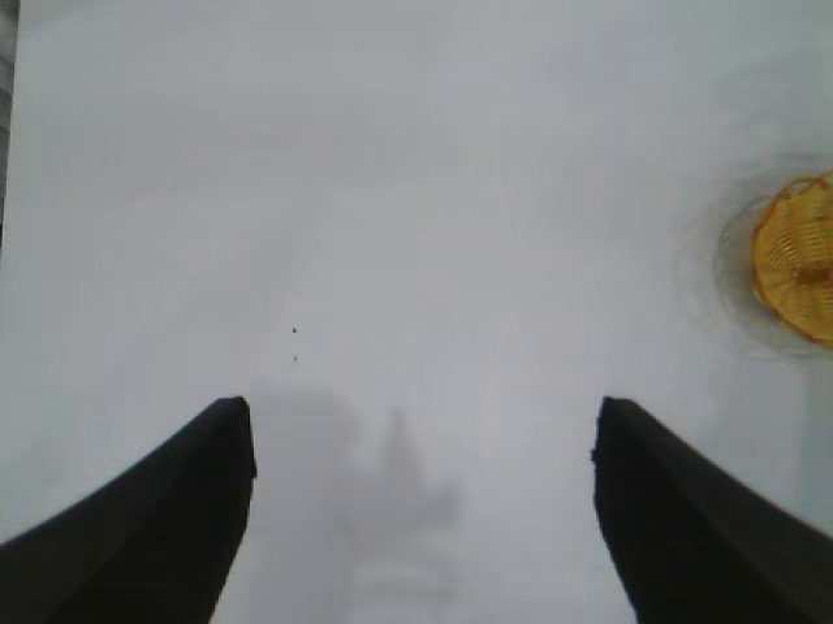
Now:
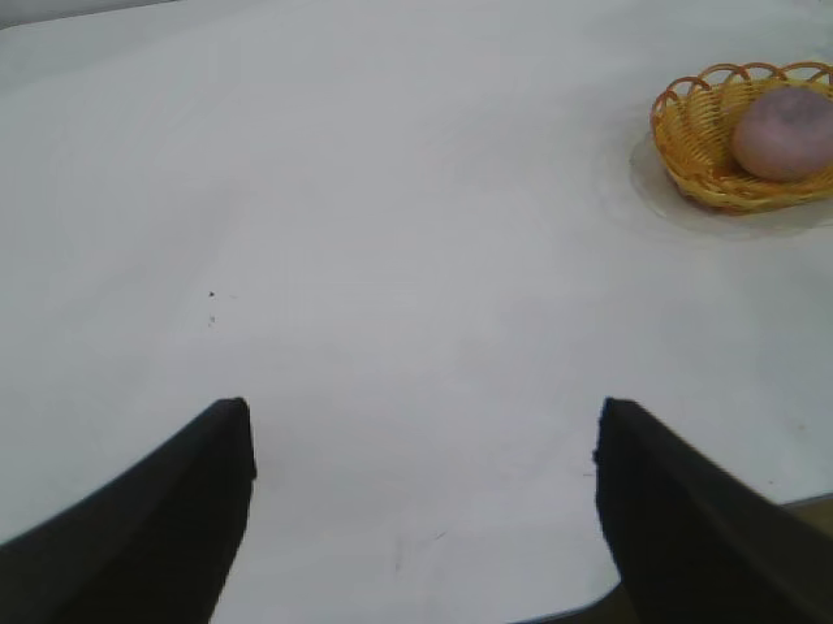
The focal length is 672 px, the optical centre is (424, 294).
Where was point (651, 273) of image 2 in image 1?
[703, 380]
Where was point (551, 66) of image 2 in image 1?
[667, 90]
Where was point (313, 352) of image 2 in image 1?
[385, 411]
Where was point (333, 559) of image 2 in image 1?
[388, 602]
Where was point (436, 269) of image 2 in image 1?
[506, 340]
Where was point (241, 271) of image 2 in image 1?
[324, 308]
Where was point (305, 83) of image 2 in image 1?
[399, 65]
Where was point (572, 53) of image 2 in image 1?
[694, 74]
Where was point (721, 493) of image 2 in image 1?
on the gripper
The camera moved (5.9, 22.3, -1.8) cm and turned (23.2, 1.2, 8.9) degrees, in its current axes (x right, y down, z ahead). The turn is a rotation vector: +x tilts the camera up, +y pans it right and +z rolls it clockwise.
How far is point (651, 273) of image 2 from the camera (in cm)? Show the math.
In image 1: (703, 380)
Lens distortion: small
With the camera's turn undone = (703, 380) rotated by (-23.2, -1.2, -8.9) degrees = (757, 633)
Shift in y = 633 - 273 = 360 px
Pixels from centre = 633 - 294 = 339 px
Depth = (focal length * move down - pixels from centre * move ahead) / shift = (672 * 22.3 - 339 * (-1.8)) / 360 = (14985.6 - (-610.2)) / 360 = 15595.8 / 360 = 43.3 cm
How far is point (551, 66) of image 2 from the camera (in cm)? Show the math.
In image 1: (667, 90)
Lens distortion: small
With the camera's turn undone = (667, 90) rotated by (-23.2, -1.2, -8.9) degrees = (628, 336)
Shift in y = 336 - 66 = 270 px
Pixels from centre = 336 - 294 = 42 px
Depth = (focal length * move down - pixels from centre * move ahead) / shift = (672 * 22.3 - 42 * (-1.8)) / 270 = (14985.6 - (-75.6)) / 270 = 15061.2 / 270 = 55.8 cm
